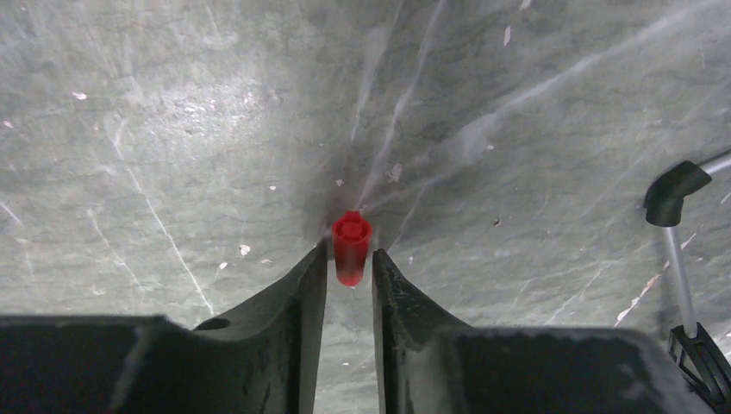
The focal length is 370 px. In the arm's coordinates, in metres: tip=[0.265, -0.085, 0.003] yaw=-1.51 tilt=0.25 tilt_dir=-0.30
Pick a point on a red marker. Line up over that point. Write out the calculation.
Red marker: at (351, 228)
Going straight down, the gripper lands at: (349, 253)
Offset right in the picture ≈ 0.000 m
Offset up in the picture ≈ 0.020 m
Picture right, in the arm's axes = (cos(yaw), sin(yaw)) = (cos(-1.51), sin(-1.51)) = (0.061, -0.998)
Picture up, in the arm's axes = (-sin(yaw), cos(yaw)) = (0.998, 0.061)
Move = offset right × picture right + offset up × picture up = 0.000 × (0.061, -0.998) + 0.020 × (0.998, 0.061) = (0.020, 0.001) m
Target = tip + move = (0.265, -0.085) + (0.020, 0.001) = (0.285, -0.084) m
Length of the move = √(0.020² + 0.001²) = 0.02002 m
Lined up before moving (within 0.02 m)? 0.02002 ≥ 0.02, so no
